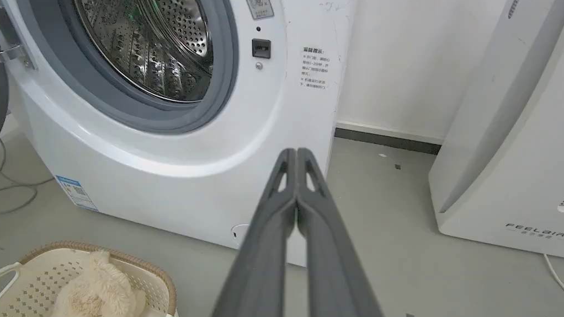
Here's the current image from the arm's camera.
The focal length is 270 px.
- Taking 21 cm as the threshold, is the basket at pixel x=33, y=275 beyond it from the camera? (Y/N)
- Y
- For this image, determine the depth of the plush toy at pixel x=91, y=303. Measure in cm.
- Roughly 43.6 cm from the viewpoint.
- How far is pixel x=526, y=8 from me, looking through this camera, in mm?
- The camera is 405 mm from pixel x=526, y=8.
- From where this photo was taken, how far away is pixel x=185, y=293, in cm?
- Somewhere near 57.7 cm.
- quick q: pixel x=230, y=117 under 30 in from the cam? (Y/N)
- Y
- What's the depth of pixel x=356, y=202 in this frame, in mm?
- 764 mm, roughly.
